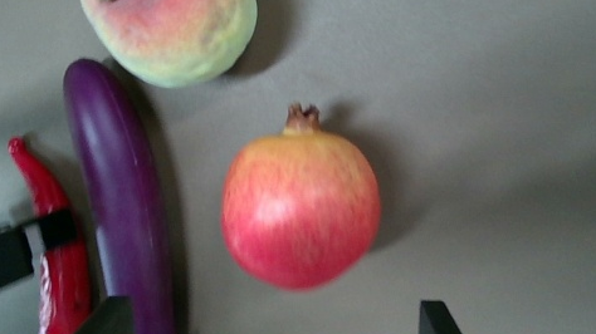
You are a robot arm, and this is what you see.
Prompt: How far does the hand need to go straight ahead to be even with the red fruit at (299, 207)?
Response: 0.04 meters in the pointing direction.

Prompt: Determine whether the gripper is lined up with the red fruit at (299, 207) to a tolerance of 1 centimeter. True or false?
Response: false

